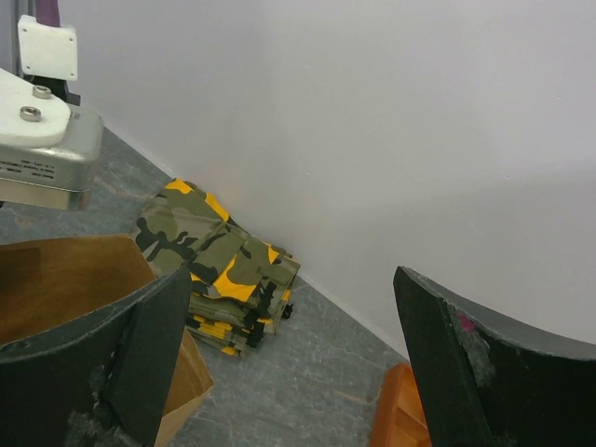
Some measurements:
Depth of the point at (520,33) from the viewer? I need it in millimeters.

Approximately 433 millimeters.

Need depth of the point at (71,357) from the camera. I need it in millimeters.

Approximately 71 millimeters.

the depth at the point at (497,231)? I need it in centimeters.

Its depth is about 56 centimeters.

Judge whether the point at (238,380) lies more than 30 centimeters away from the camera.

yes

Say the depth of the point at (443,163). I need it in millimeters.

Around 542 millimeters.

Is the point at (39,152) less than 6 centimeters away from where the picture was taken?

no

